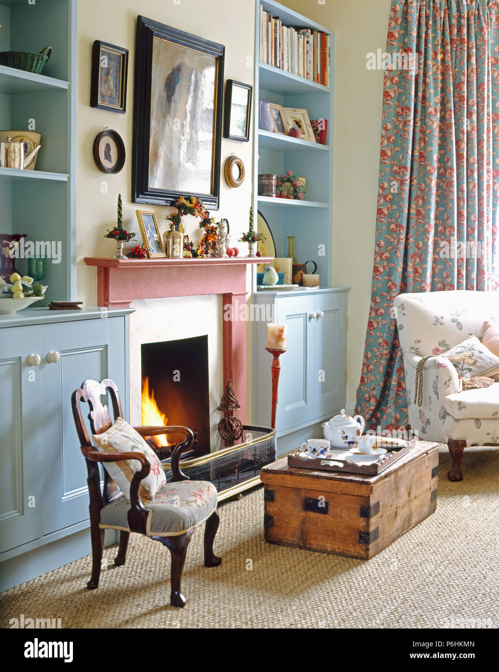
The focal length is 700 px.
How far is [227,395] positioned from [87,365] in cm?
123

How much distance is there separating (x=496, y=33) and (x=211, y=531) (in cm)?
365

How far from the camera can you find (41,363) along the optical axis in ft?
8.18

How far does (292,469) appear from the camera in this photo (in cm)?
281

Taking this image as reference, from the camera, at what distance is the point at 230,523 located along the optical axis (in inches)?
124

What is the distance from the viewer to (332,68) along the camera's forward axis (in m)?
4.88

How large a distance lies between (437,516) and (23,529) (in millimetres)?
1850

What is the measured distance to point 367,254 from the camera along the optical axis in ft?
16.1

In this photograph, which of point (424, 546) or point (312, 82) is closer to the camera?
point (424, 546)

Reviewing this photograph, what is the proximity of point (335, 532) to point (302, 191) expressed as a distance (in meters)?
2.63

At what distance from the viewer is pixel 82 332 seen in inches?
104

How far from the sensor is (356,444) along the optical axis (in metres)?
2.95

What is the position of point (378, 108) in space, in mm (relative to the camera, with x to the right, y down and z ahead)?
(881, -1552, 4801)

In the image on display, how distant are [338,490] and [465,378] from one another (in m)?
1.59

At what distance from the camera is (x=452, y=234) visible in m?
4.56

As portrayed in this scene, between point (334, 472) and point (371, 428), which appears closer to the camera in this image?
point (334, 472)

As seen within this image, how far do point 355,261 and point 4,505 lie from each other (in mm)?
3203

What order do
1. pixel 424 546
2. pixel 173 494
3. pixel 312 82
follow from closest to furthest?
pixel 173 494, pixel 424 546, pixel 312 82

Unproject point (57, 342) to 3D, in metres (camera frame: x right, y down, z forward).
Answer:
(-0.70, 0.02, 2.55)

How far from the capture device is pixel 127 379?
2.89m

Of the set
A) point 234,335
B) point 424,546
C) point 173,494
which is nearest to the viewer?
point 173,494

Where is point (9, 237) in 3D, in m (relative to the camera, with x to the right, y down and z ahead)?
(-0.96, -0.39, 2.82)

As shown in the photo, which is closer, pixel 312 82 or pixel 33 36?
pixel 33 36
